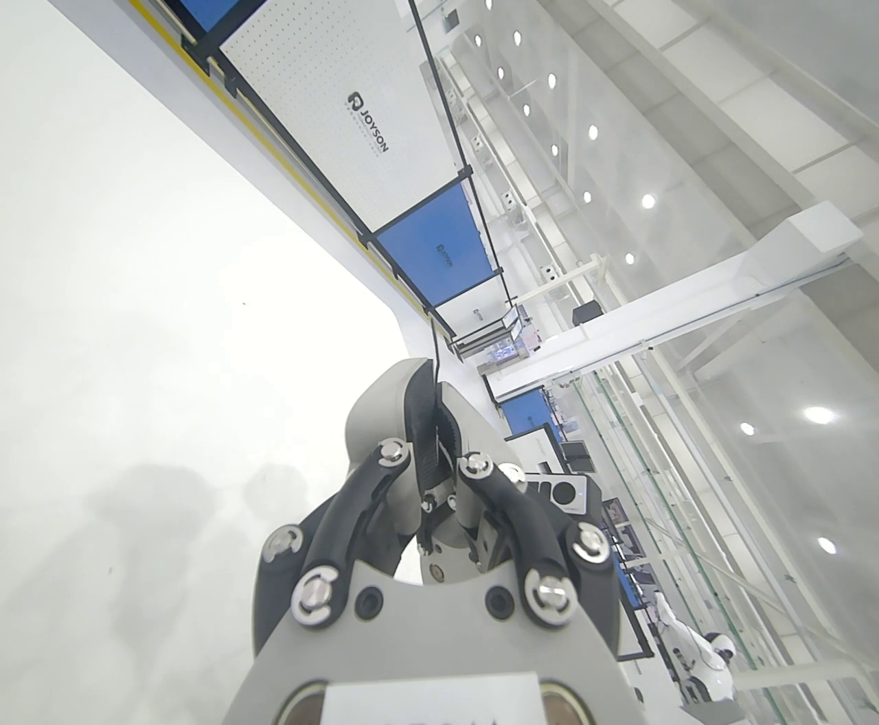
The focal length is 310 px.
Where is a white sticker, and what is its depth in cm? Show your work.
Location: (492, 698)
Endpoints: (325, 698), (540, 698)
Apparent span = 540 - 325 = 215 px
Real span ≈ 3.5 cm
Distance = focal length × real span / apparent span = 310 × 3.5 / 215 = 5.0 cm
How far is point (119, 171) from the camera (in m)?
0.240
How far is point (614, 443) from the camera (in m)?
4.652
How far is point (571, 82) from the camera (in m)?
3.826
